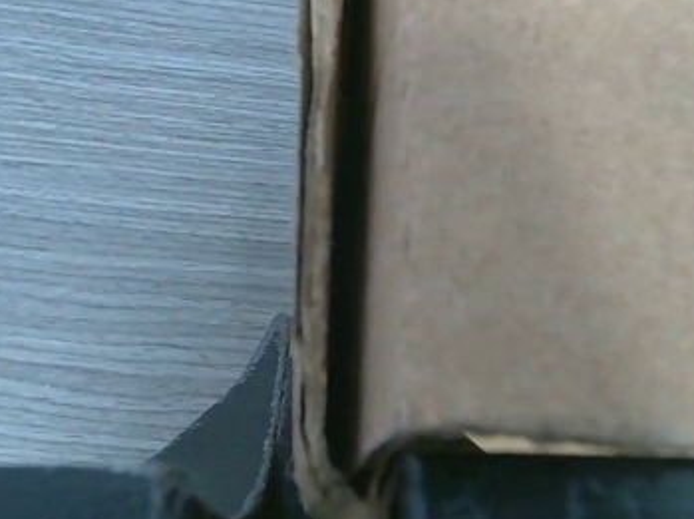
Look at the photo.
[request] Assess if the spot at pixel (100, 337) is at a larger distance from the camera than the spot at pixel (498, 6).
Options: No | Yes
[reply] Yes
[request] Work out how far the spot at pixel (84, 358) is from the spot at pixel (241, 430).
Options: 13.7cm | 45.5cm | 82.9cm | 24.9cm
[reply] 13.7cm
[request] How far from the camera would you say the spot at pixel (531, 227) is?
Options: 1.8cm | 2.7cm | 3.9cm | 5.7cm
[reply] 5.7cm
